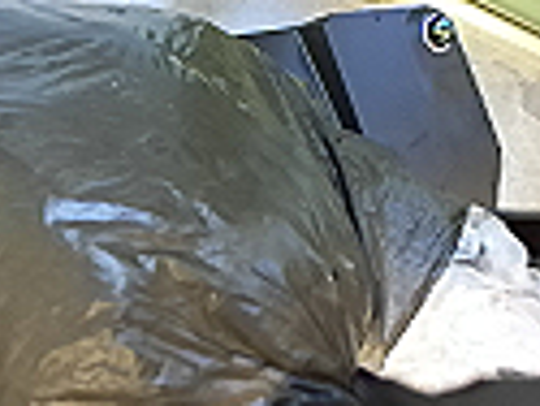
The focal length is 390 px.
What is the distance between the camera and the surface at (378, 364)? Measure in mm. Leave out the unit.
135
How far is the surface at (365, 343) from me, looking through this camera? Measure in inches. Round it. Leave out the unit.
5
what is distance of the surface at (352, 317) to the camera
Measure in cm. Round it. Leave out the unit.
13
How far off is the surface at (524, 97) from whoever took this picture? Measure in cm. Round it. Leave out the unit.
108
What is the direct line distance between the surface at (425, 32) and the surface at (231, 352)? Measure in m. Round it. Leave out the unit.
0.61
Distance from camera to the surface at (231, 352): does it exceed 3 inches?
yes
